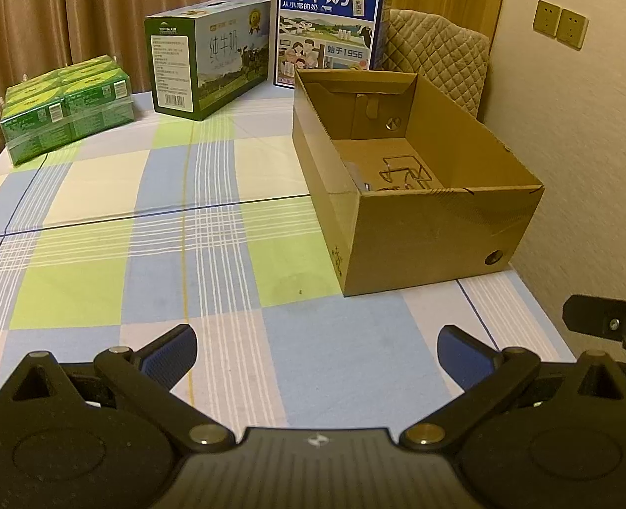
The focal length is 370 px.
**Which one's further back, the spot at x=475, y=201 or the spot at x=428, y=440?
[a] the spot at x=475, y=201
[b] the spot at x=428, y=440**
[a] the spot at x=475, y=201

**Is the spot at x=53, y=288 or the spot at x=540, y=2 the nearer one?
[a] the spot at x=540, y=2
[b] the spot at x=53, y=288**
[b] the spot at x=53, y=288

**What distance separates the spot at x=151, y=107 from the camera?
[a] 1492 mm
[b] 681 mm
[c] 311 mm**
[b] 681 mm

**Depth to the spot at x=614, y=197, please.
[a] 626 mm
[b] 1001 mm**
[a] 626 mm

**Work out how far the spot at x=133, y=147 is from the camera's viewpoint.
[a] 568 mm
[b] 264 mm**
[a] 568 mm

